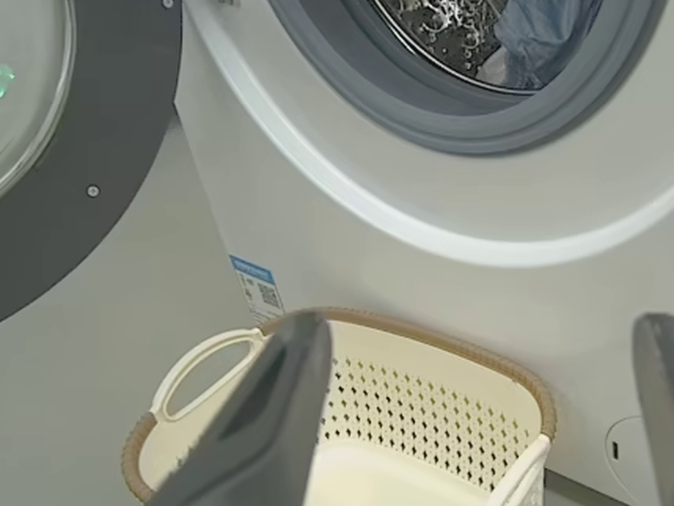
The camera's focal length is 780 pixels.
<question>Tell me how far into the scene the spot at column 545, row 168 sits, measured from the camera. Use cm. Just the number.</question>
<answer>50.0</answer>
<question>For this image, determine the depth of the spot at column 615, row 355. Use cm. Just the number.</question>
<answer>50.6</answer>
<question>What's the camera depth reading for the spot at column 398, row 10? Use cm. Just the number.</question>
<answer>60.5</answer>
<question>Estimate the distance between the camera and the spot at column 385, row 201. Use cm. Just the number.</question>
<answer>61.8</answer>
<question>Along the viewing direction, how far away is the spot at column 523, row 387? Use cm. Just the number.</question>
<answer>55.8</answer>
<question>What's the range from the camera to the spot at column 69, row 14? Use cm. Just the number.</question>
<answer>56.9</answer>
<question>How far off is the spot at column 479, row 275 from whoever took this picture? Use cm. Just the number.</question>
<answer>56.1</answer>
